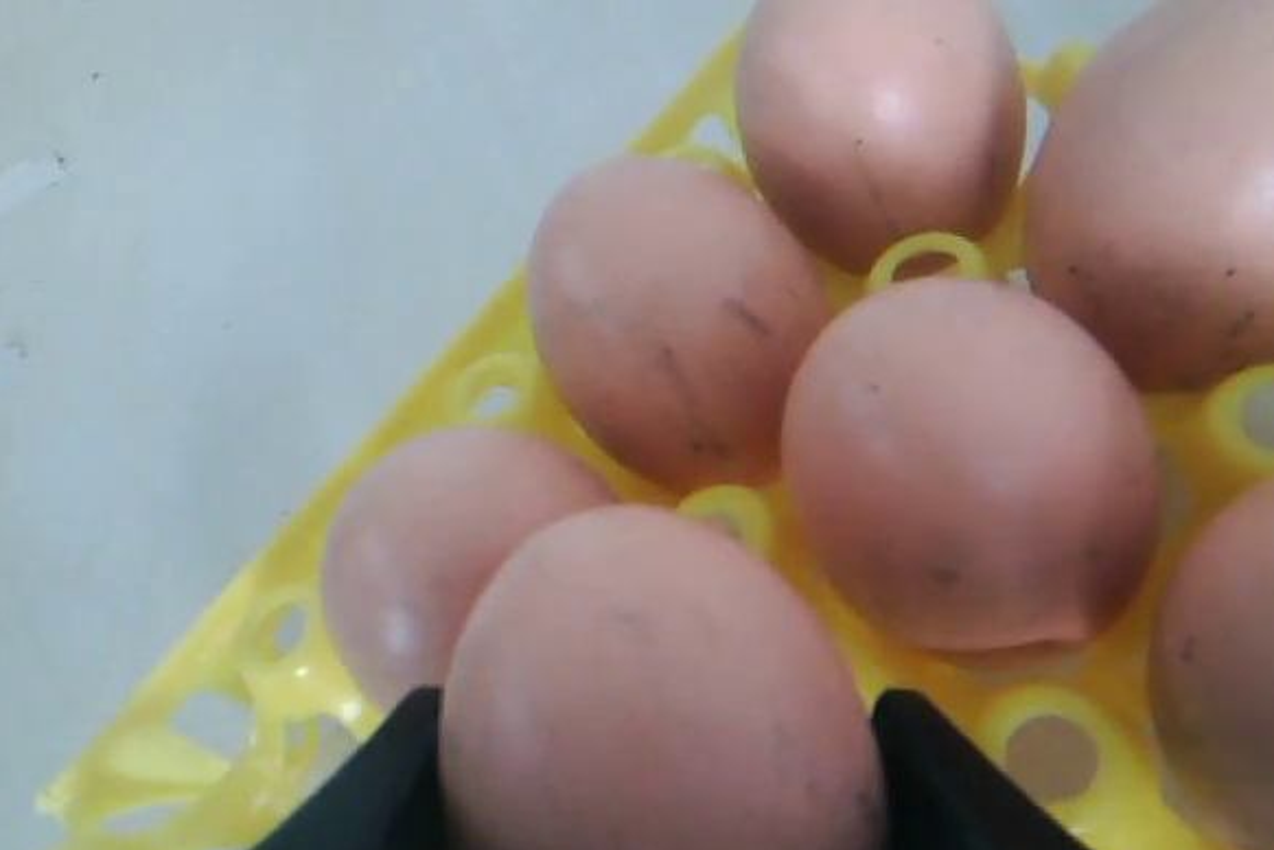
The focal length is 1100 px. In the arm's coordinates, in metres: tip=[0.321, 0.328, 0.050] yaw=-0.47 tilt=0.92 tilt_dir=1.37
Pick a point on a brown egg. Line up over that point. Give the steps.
Brown egg: at (659, 767)
Where the gripper would land: (673, 792)
Error right in the image ~ 0.009 m
Error up in the image ~ -0.008 m, after correcting for the viewing angle (in raw pixels, the point is above the landing spot)
Image right, in the arm's axes = (cos(yaw), sin(yaw)) = (cos(-0.47), sin(-0.47)) = (0.892, -0.453)
Image up, in the arm's axes = (-sin(yaw), cos(yaw)) = (0.453, 0.892)
Move = error right * image right + error up * image up = 0.009 * (0.892, -0.453) + (-0.008) * (0.453, 0.892) = (0.004, -0.011) m
Target = tip + move = (0.321, 0.328) + (0.004, -0.011) = (0.325, 0.317) m
Distance to move = sqrt(0.004**2 + (-0.011)**2) = 0.012 m
Already lined up (within 0.02 m)? 0.012 < 0.02, so yes
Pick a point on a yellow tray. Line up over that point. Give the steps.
Yellow tray: at (219, 756)
Where the gripper would land: (673, 792)
Error right in the image ~ -0.093 m
Error up in the image ~ 0.022 m
Image right, in the arm's axes = (cos(yaw), sin(yaw)) = (cos(-0.47), sin(-0.47)) = (0.892, -0.453)
Image up, in the arm's axes = (-sin(yaw), cos(yaw)) = (0.453, 0.892)
Move = error right * image right + error up * image up = -0.093 * (0.892, -0.453) + 0.022 * (0.453, 0.892) = (-0.073, 0.062) m
Target = tip + move = (0.321, 0.328) + (-0.073, 0.062) = (0.248, 0.390) m
Distance to move = sqrt((-0.073)**2 + 0.062**2) = 0.096 m
Already lined up (within 0.02 m)? 0.096 >= 0.02, so no
